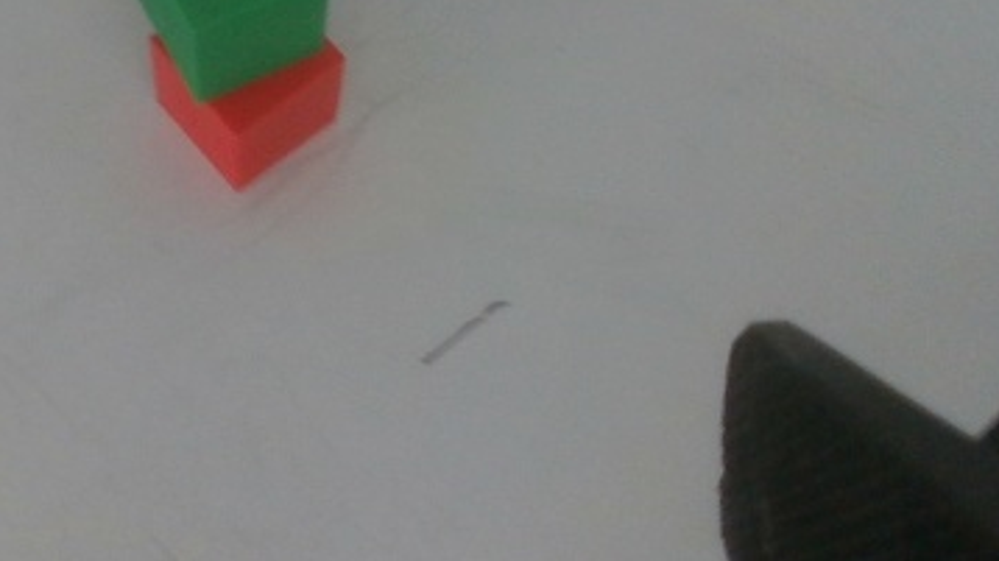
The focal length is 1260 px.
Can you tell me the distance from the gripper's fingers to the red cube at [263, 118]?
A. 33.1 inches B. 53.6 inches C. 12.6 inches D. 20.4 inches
C
